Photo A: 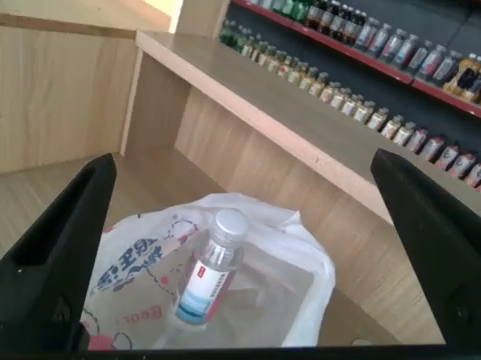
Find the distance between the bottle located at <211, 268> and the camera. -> around 32.5 cm
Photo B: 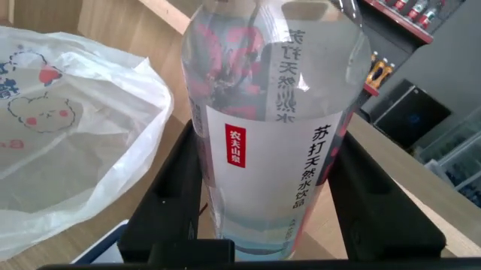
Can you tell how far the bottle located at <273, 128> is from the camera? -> around 6.8 cm
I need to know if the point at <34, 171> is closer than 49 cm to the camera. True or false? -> true
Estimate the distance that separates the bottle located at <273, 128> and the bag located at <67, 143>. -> around 41.0 cm
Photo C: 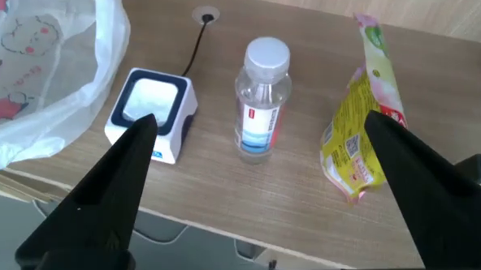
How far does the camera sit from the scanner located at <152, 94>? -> around 35.1 cm
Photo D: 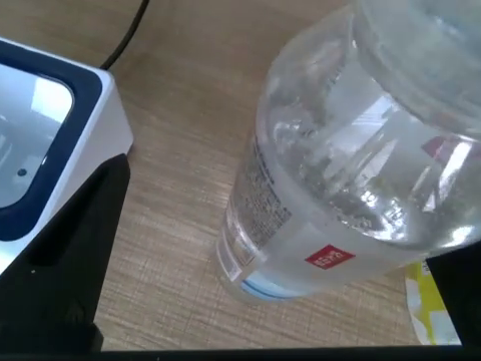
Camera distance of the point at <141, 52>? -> around 23.3 cm
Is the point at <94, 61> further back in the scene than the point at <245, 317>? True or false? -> true
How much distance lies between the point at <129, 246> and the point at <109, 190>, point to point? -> around 9.1 cm
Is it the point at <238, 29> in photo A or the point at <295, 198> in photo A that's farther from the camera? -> the point at <238, 29> in photo A
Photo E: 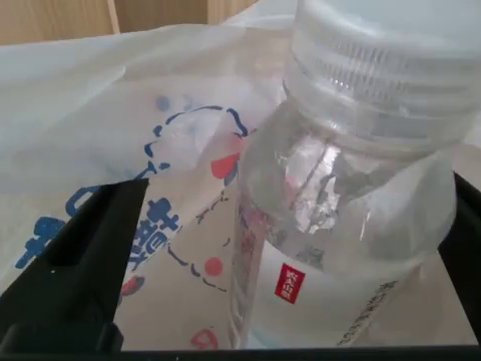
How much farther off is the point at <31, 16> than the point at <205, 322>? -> around 13.6 cm
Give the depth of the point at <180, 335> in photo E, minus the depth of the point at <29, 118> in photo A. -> -30.2 cm
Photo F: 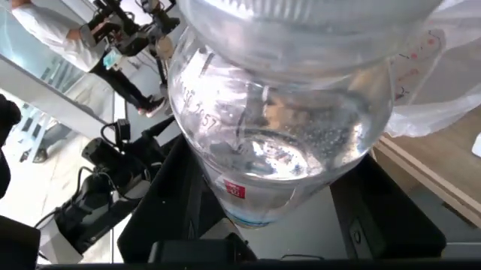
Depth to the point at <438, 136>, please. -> around 46.1 cm
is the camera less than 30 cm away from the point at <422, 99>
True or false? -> false
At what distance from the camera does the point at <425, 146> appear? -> around 46.5 cm
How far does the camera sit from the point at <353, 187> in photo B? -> around 8.1 cm
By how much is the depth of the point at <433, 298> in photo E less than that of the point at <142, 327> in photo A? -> 20.1 cm
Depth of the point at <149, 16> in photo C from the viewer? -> around 50.6 cm
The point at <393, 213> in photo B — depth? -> around 7.0 cm
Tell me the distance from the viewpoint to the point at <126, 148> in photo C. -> around 9.4 cm
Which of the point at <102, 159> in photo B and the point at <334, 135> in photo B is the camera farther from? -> the point at <102, 159> in photo B
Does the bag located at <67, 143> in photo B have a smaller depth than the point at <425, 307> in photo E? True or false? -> false
